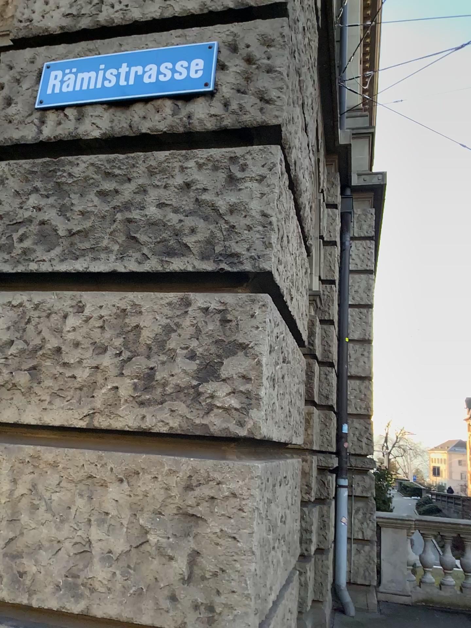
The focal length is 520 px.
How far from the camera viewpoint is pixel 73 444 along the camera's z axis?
1.65m

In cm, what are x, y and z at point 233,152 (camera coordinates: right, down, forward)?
(-1, -52, 174)

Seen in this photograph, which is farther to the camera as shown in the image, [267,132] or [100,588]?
[267,132]

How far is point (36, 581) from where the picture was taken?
1.52 metres

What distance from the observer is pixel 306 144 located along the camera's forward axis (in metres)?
1.74

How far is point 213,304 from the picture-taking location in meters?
1.61

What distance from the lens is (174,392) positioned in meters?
1.57

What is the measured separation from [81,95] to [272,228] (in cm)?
90

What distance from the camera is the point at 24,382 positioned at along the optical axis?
1.70 metres

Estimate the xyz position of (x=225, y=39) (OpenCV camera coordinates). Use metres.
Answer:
(-0.03, -0.96, 1.86)

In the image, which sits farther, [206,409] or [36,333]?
[36,333]

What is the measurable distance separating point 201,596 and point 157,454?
1.30 ft

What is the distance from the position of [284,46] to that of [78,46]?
2.77 ft

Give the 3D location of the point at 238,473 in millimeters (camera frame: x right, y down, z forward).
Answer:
(9, 463, 1451)

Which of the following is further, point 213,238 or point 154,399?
point 213,238

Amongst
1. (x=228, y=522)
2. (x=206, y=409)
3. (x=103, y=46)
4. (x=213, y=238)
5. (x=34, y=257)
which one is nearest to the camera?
(x=228, y=522)

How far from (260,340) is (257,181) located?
522 millimetres

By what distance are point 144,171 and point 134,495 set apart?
1062 millimetres

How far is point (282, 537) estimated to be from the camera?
6.31 ft

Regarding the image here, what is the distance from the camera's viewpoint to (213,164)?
1.75 metres

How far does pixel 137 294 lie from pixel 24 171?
0.70m

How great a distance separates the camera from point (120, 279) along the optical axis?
181 cm

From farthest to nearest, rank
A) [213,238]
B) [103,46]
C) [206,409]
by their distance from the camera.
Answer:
[103,46] → [213,238] → [206,409]
